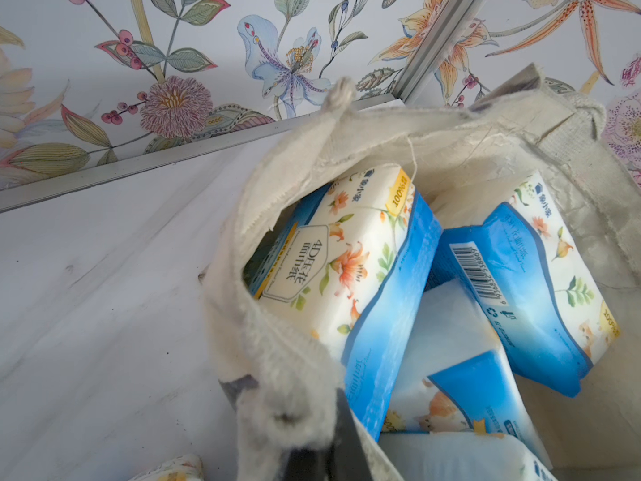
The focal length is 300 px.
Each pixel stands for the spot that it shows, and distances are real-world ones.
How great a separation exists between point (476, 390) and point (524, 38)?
539mm

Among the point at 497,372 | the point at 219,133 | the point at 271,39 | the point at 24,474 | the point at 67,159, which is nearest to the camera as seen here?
the point at 497,372

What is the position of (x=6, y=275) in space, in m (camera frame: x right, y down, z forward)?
(-0.284, 0.030, 0.280)

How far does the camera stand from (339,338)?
115 millimetres

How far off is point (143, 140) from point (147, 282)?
172mm

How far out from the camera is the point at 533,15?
448 millimetres

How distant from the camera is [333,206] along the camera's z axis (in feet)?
0.49

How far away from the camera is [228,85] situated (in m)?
0.39

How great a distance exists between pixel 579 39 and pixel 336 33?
13.79 inches

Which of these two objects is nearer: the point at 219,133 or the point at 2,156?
the point at 2,156

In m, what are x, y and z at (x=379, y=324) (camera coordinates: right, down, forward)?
(0.025, 0.034, 0.129)

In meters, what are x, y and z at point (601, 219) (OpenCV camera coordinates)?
(0.208, -0.015, 0.217)

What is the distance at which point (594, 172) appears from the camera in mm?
206

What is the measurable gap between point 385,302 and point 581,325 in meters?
0.15

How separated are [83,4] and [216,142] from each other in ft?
0.63

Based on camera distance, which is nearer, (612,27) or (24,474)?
(24,474)

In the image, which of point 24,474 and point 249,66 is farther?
point 249,66

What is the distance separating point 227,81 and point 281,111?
0.11 m

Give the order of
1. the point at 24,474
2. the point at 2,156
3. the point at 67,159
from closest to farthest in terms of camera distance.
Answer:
the point at 24,474 < the point at 2,156 < the point at 67,159

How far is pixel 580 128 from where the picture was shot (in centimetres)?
18.9

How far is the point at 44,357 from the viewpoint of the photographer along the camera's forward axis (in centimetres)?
26.6

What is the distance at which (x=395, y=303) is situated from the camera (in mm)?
137

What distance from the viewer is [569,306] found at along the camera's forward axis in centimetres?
18.8
